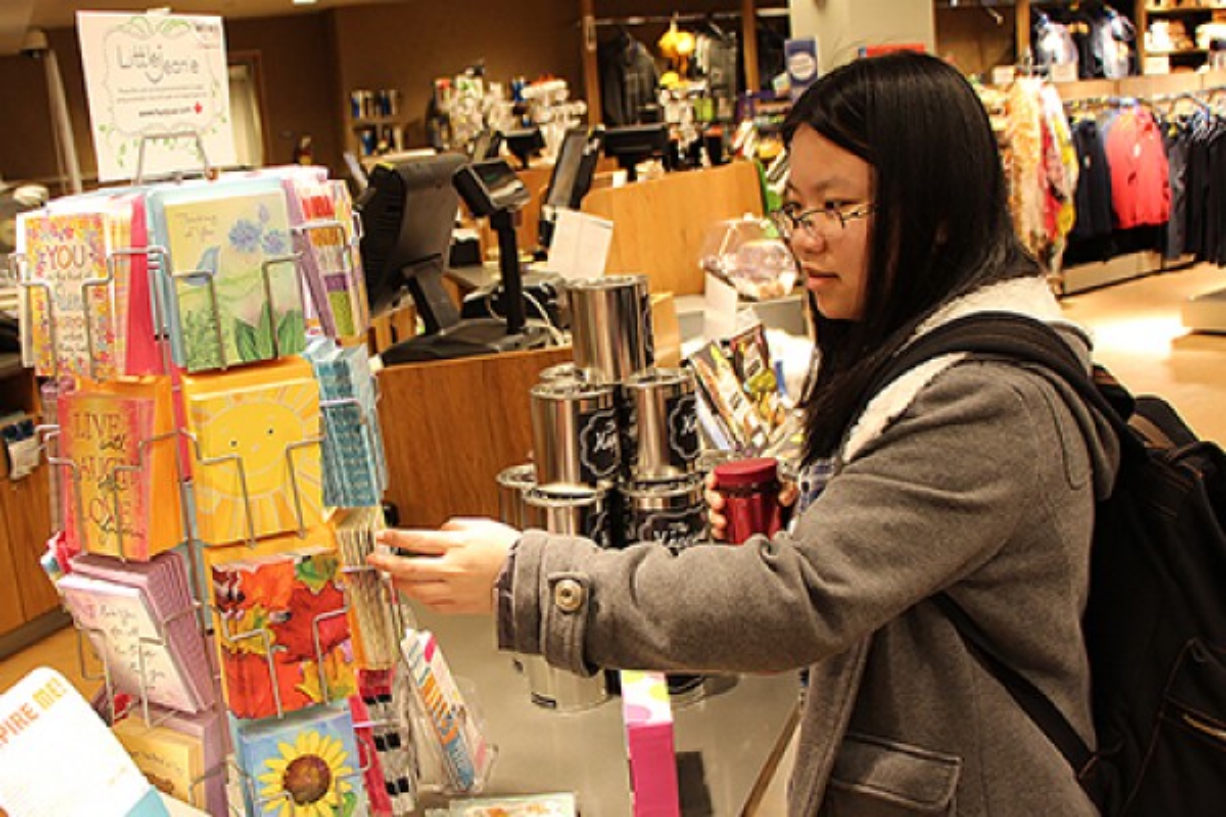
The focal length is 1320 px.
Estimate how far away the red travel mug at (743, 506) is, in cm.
175.0
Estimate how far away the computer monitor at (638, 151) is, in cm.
547.5
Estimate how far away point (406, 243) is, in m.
2.805
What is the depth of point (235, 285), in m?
1.348
